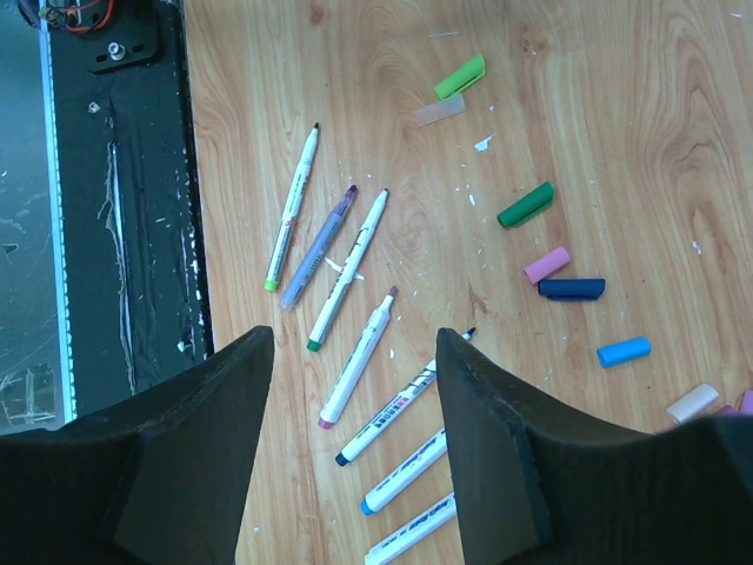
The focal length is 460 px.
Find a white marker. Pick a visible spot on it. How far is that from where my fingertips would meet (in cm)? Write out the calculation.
Where the fingertips would meet: at (353, 339), depth ~ 14.9 cm
White marker: at (367, 230), depth ~ 33.5 cm
Ahead = object depth - fingertip depth = 33.5 - 14.9 = 18.6 cm
Right of the fingertips ~ 0.2 cm
Down from the fingertips ~ -5.6 cm
Straight-line distance = sqrt(ahead**2 + right**2 + down**2) = sqrt(18.6**2 + 0.2**2 + (-5.6)**2) = 19.4 cm
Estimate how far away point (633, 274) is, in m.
0.309
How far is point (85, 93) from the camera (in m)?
0.393
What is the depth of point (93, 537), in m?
0.060
